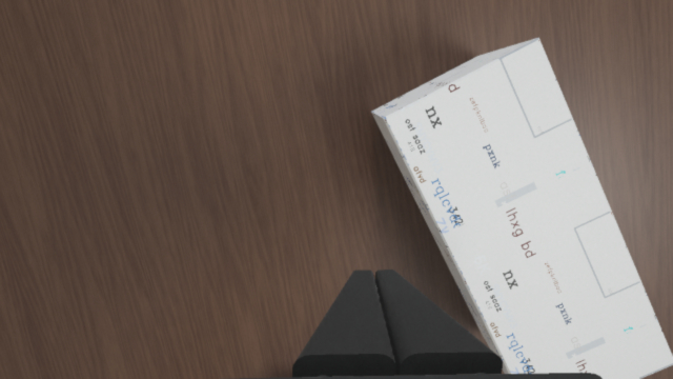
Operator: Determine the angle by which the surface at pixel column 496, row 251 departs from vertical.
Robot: around 90°
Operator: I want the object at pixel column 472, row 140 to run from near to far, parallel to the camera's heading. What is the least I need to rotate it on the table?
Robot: around 32°
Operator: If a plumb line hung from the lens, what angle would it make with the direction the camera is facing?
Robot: around 11°
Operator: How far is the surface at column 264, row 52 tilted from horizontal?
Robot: around 0°
